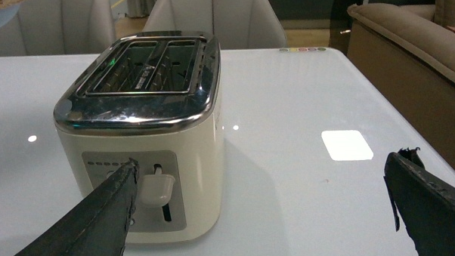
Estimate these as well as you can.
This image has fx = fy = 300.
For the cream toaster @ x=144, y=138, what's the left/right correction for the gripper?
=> 0.074m to the left.
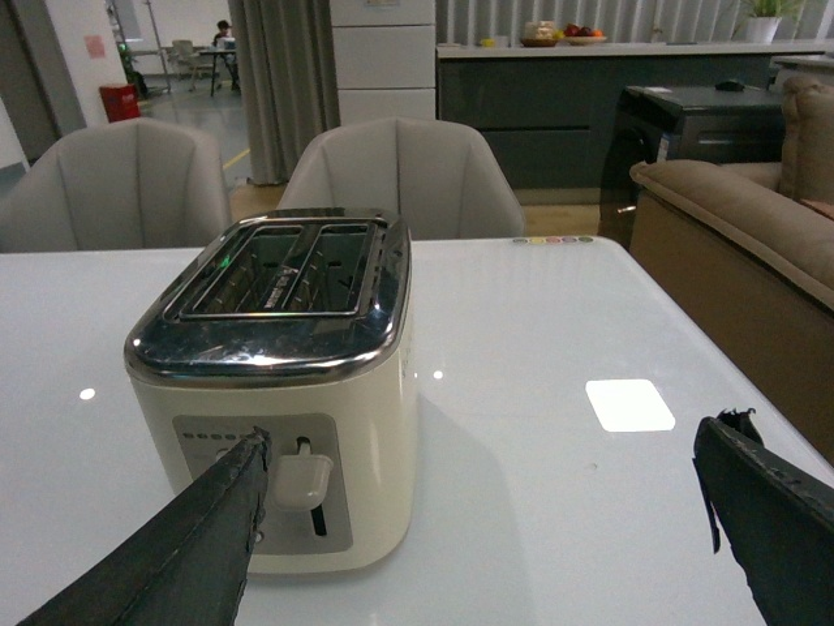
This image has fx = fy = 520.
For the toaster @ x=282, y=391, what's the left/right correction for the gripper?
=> 0.074m to the left.
